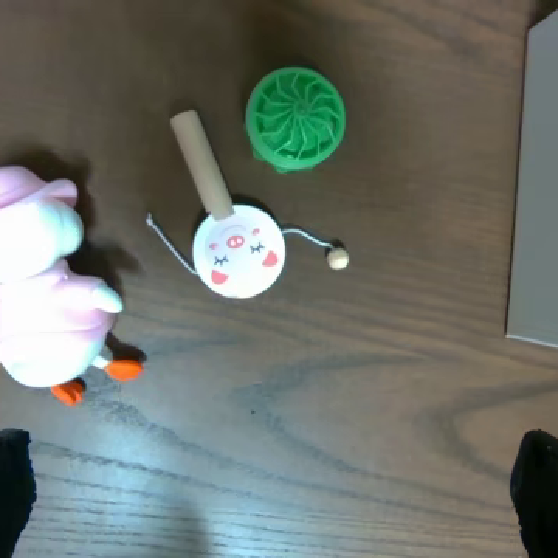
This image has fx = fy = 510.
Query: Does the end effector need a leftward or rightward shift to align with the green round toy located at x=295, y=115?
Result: right
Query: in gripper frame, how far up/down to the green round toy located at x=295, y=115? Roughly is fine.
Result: 0.04 m up
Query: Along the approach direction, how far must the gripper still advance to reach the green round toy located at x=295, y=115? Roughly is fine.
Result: 0.19 m
